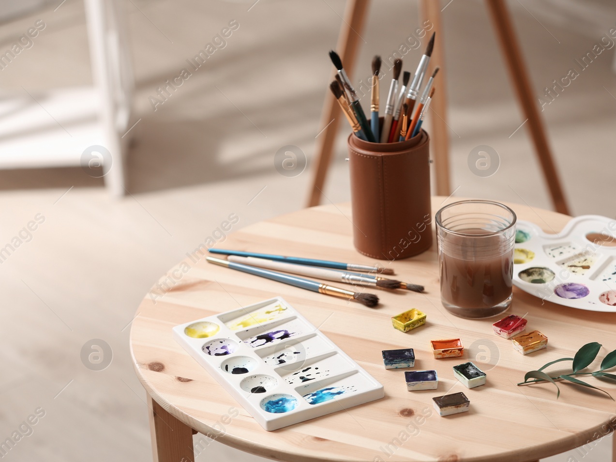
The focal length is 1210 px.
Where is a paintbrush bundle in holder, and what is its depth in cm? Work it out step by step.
Pixel: (389, 159)
Opposite edges: (378, 56), (383, 284)
Size in the image = √((383 - 378)² + (284 - 56)²) = 228 px
Physical size ≈ 22.8 cm
Depth = focal length · physical size / size in the image = 1210 · 22.8 / 228 = 121.0 cm
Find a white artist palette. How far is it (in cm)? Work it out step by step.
Pixel: (277, 363)
Opposite edges: (178, 325), (381, 397)
Size in the image = √((381 - 178)² + (397 - 325)²) = 215 px
Physical size ≈ 19.1 cm
Depth = focal length · physical size / size in the image = 1210 · 19.1 / 215 = 107.5 cm
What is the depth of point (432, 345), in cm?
109.1
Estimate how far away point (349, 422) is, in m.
1.011
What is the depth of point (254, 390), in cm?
103.9
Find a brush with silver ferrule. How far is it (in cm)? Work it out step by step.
Pixel: (327, 273)
Opposite edges: (226, 258), (424, 289)
Size in the image = √((424 - 226)² + (289 - 258)²) = 200 px
Physical size ≈ 20.0 cm
Depth = focal length · physical size / size in the image = 1210 · 20.0 / 200 = 121.0 cm
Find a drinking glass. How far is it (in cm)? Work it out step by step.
Pixel: (475, 256)
Opposite edges: (475, 199), (477, 317)
Size in the image = √((477 - 475)² + (317 - 199)²) = 118 px
Physical size ≈ 11.0 cm
Depth = focal length · physical size / size in the image = 1210 · 11.0 / 118 = 112.8 cm
